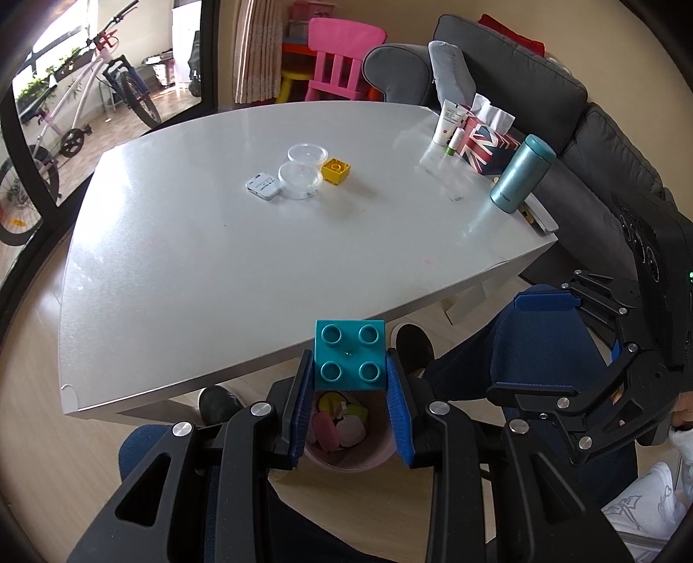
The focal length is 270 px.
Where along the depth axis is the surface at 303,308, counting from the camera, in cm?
26.7cm
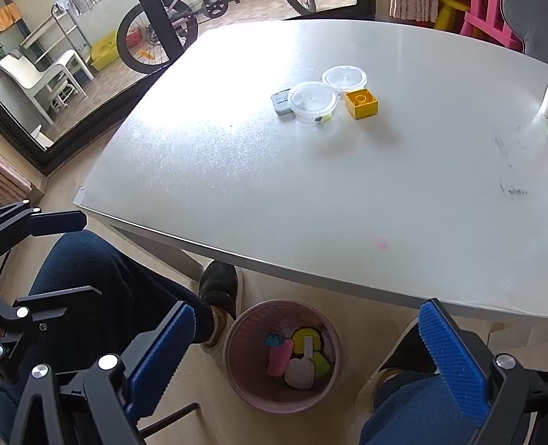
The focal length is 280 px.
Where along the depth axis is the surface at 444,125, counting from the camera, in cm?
28.8cm
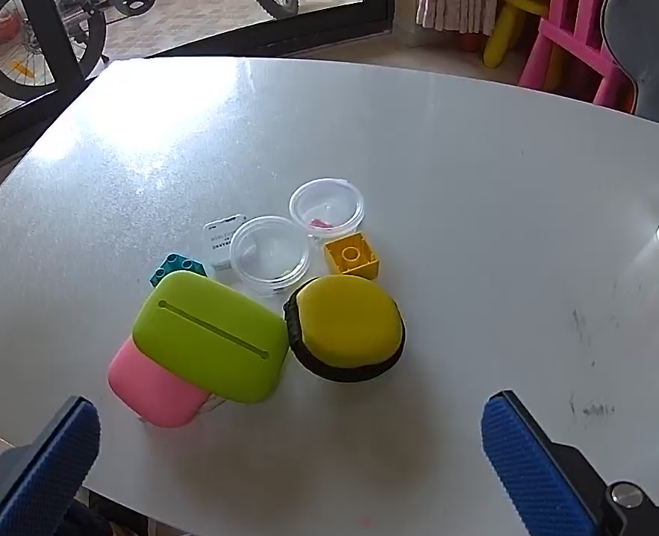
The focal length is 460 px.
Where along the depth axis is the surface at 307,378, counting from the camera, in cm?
30.8cm
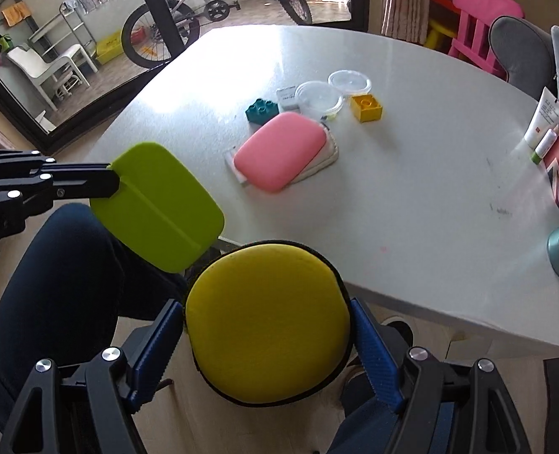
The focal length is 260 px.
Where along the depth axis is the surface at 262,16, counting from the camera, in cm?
158.0cm
